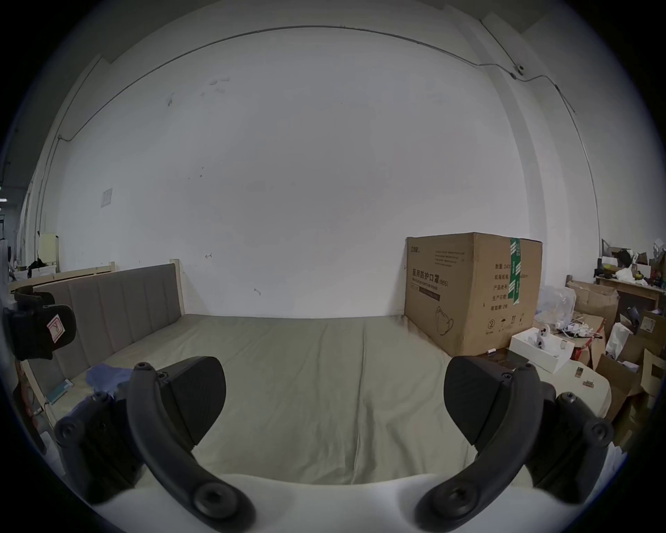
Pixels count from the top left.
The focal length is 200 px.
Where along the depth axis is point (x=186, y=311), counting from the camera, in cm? 110.6 centimeters
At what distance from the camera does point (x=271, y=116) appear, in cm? 102.0 centimeters
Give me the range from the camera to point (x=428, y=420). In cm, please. 35.5 centimeters
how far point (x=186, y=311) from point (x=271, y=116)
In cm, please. 144.9 centimeters
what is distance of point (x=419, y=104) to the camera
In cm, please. 104.7 centimeters
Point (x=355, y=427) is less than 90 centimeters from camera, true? Yes
